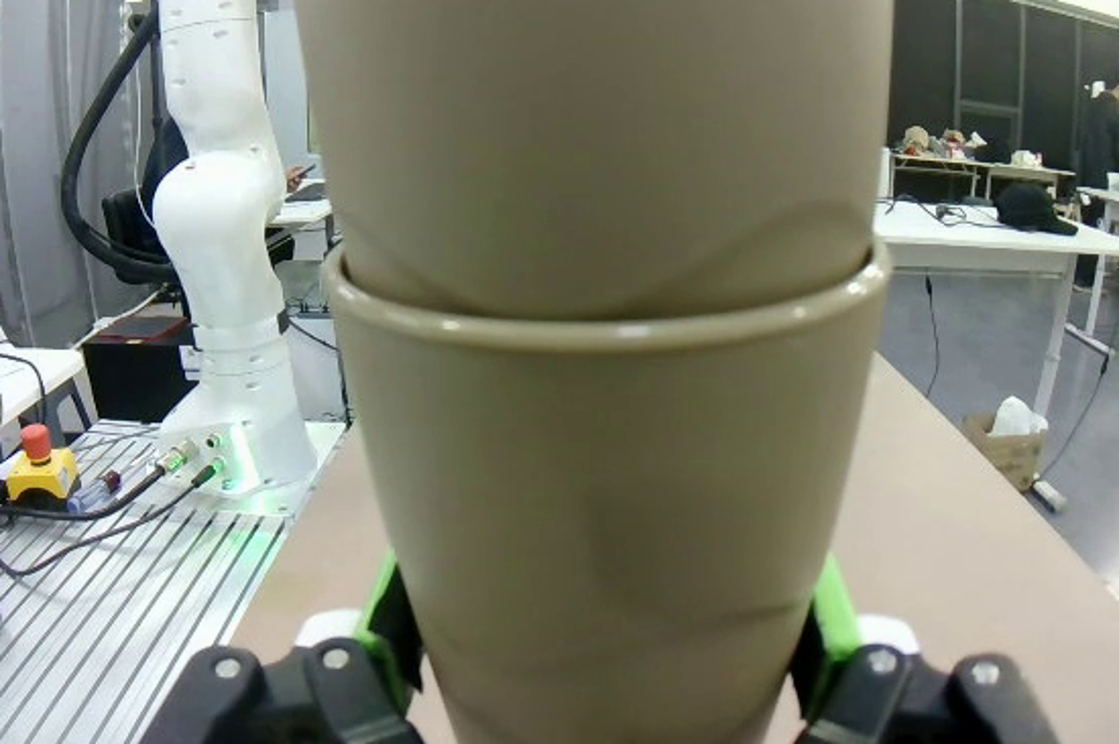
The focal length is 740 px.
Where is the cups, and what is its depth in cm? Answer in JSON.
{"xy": [599, 503], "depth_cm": 7.8}
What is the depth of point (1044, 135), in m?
5.797
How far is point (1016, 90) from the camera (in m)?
5.703
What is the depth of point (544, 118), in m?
0.064
